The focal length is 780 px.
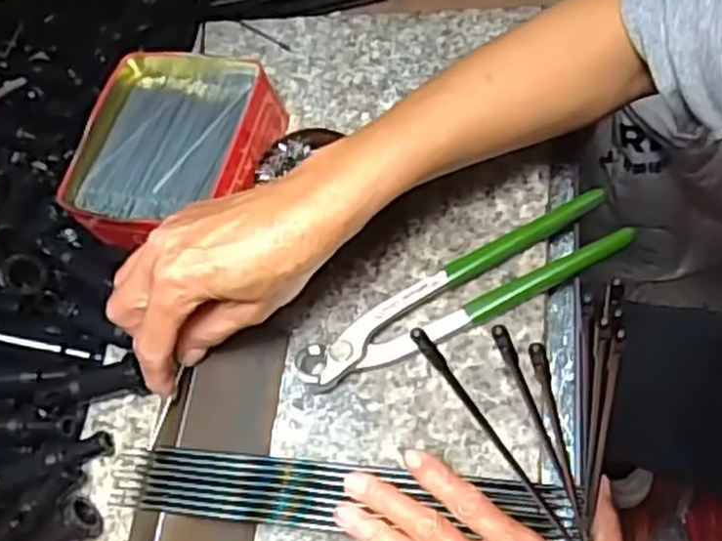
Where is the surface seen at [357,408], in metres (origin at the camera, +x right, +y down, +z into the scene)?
(-0.001, 0.076, 0.431)

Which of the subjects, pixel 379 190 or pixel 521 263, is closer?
pixel 379 190

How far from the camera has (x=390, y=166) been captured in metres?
0.375

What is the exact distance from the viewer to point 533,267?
0.445m

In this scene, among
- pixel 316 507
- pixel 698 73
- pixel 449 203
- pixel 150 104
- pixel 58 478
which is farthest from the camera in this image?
pixel 150 104

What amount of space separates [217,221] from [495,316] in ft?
0.525

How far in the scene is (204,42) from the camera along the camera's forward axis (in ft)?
1.955

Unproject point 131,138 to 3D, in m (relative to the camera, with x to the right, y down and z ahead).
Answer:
(-0.143, -0.084, 0.522)

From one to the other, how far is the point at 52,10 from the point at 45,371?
0.997 ft

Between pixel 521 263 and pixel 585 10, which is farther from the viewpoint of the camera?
pixel 521 263

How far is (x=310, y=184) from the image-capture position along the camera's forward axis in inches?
14.97

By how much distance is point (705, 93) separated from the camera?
0.355 m

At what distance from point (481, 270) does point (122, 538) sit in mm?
242

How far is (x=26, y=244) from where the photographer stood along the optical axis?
0.505 metres

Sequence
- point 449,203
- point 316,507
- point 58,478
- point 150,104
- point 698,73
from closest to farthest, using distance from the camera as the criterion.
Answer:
point 698,73
point 316,507
point 58,478
point 449,203
point 150,104

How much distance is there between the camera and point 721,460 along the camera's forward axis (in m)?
0.586

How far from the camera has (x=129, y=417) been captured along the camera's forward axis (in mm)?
463

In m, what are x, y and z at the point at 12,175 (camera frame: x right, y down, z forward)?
(-0.216, -0.059, 0.526)

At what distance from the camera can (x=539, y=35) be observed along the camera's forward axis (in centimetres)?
38.0

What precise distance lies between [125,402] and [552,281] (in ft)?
0.833

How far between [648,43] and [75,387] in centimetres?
35.9

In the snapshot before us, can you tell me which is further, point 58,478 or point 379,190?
point 58,478

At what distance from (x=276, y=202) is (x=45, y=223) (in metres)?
0.201
